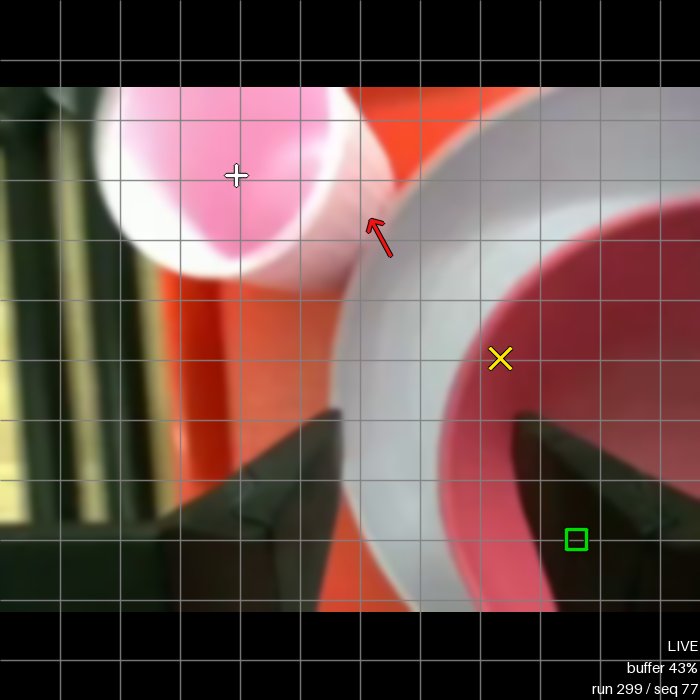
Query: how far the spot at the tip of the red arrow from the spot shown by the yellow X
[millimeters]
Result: ~78 millimeters
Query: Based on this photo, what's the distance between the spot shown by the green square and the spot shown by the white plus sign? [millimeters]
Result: ~206 millimeters
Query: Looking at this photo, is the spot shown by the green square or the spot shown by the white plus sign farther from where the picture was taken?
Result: the spot shown by the white plus sign
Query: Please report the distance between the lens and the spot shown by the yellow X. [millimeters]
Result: ~134 millimeters
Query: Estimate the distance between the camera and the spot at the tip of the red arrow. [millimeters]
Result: ~180 millimeters
